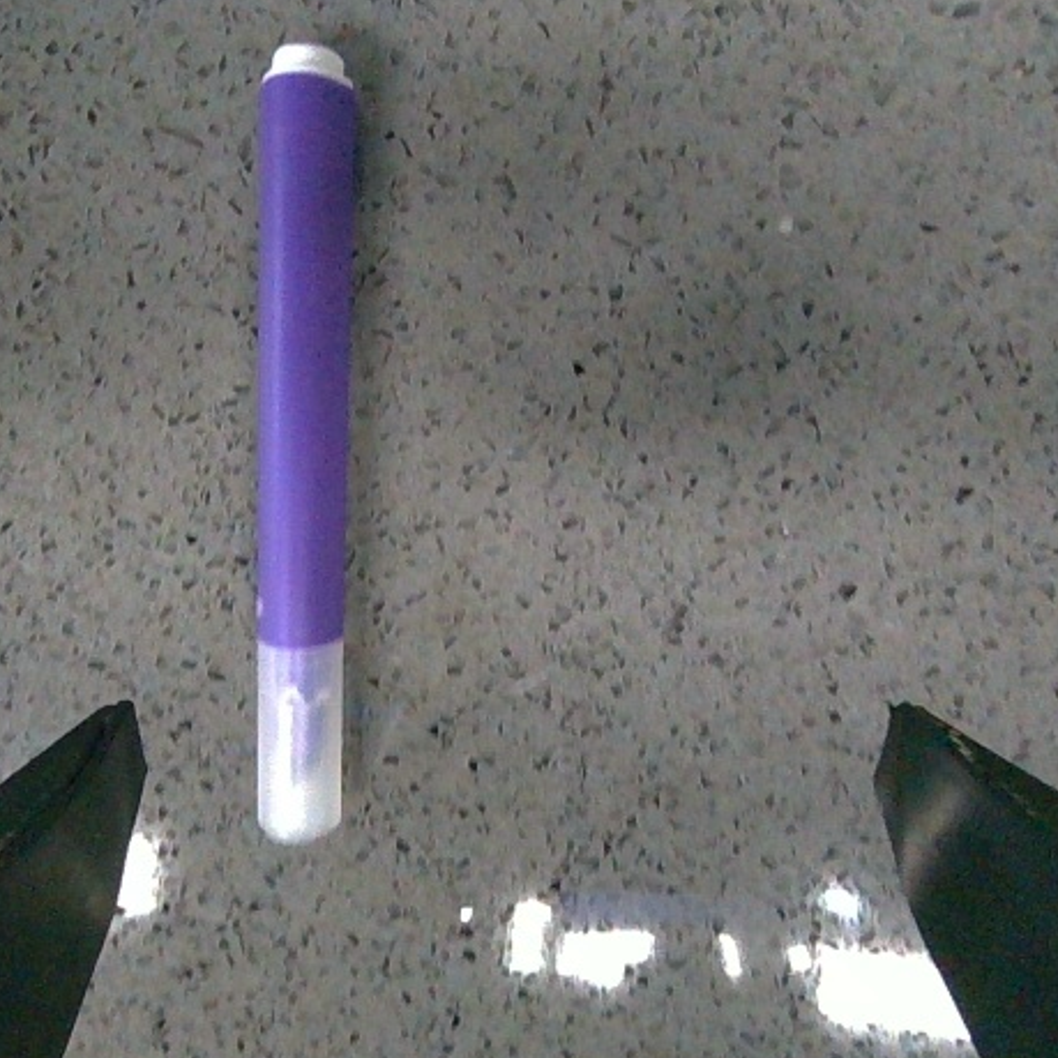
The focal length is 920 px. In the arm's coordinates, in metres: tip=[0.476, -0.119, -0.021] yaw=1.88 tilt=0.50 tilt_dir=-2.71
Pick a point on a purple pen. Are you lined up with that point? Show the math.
Purple pen: at (307, 97)
Going straight down, the gripper lands at: (484, 658)
Gap right in the image ≈ -0.030 m
Gap up in the image ≈ 0.090 m
Image right, in the arm's axes = (cos(yaw), sin(yaw)) = (cos(1.88), sin(1.88)) = (-0.304, 0.953)
Image up, in the arm's axes = (-sin(yaw), cos(yaw)) = (-0.953, -0.304)
Move = gap right · image right + gap up · image up = -0.030 · (-0.304, 0.953) + 0.090 · (-0.953, -0.304) = (-0.077, -0.056) m
Target = tip + move = (0.476, -0.119) + (-0.077, -0.056) = (0.399, -0.175) m
Distance to move = √((-0.077)² + (-0.056)²) = 0.095 m
Lined up (within 0.02 m)? 0.095 ≥ 0.02, so no
